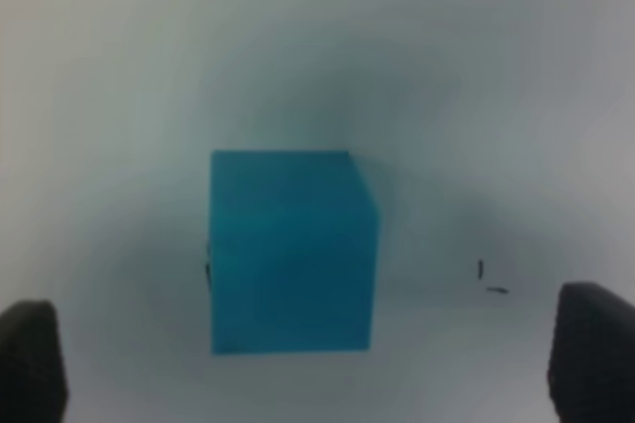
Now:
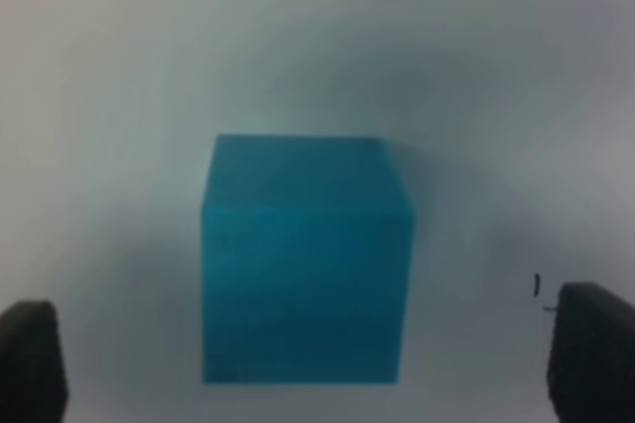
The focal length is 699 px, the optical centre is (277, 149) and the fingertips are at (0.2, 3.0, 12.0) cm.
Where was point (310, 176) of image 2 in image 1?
[293, 184]
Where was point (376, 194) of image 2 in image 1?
[349, 198]
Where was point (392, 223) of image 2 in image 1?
[362, 225]
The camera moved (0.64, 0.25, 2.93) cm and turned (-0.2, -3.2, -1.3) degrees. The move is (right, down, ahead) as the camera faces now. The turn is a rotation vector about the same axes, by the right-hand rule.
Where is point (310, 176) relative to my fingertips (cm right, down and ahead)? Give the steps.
Same point in image 1: (293, 184)
Lens distortion: small
Without the rotation = (293, 184) rotated by (0.2, 3.2, 1.3) degrees = (331, 182)
Parallax in x = 331 - 310 = 21 px
Pixels from centre = 331 - 277 = 54 px
Depth = (focal length × move right - pixels from centre × move ahead) / parallax = (699 × 0.64 - 54 × 2.93) / 21 = (447.36 - 158.22) / 21 = 289.14 / 21 = 13.8 cm
Right of the camera = (x - centre x) × depth / focal length = (310 - 277) × 13.8 / 699 = 0.7 cm
Down from the camera = (y - centre y) × depth / focal length = (176 - 149) × 13.8 / 699 = 0.5 cm
Offset = (right, down, depth) - fingertips = (0.7, 0.5, 13.8) - (0.2, 3.0, 12.0) = (0.5, -2.5, 1.8) cm
If I closed now, would that point be between the fingertips? no
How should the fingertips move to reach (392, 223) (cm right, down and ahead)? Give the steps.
Same point in image 1: (362, 225)
Lens distortion: small
Without the rotation = (362, 225) rotated by (0.2, 3.2, 1.3) degrees = (400, 226)
Parallax in x = 400 - 392 = 8 px, too small to triangulate
Estimated depth ≈ 12.9 cm
Right of the camera = (x - centre x) × depth / focal length = (392 - 277) × 12.9 / 699 = 2.1 cm
Down from the camera = (y - centre y) × depth / focal length = (223 - 149) × 12.9 / 699 = 1.4 cm
Offset = (right, down, depth) - fingertips = (2.1, 1.4, 12.9) - (0.2, 3.0, 12.0) = (1.9, -1.6, 0.9) cm
If I closed now, would that point be between the fingertips? maybe
